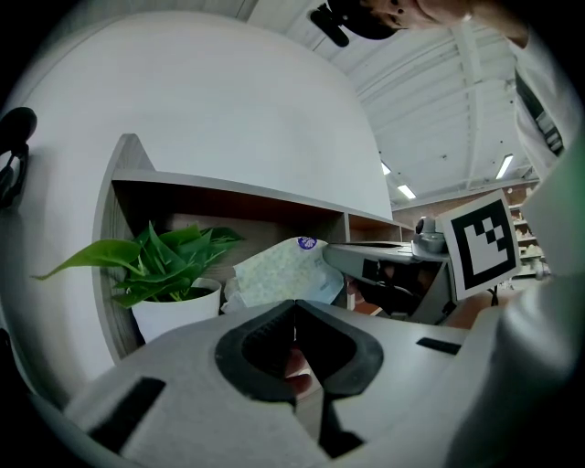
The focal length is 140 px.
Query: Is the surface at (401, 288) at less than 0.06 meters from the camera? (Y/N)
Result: N
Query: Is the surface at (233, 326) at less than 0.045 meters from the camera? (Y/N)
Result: N
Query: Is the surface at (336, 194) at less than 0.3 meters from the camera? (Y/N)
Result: N
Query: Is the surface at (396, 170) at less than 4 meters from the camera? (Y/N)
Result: Y
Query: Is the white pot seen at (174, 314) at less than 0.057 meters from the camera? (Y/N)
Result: N
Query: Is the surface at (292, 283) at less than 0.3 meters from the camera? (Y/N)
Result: Y
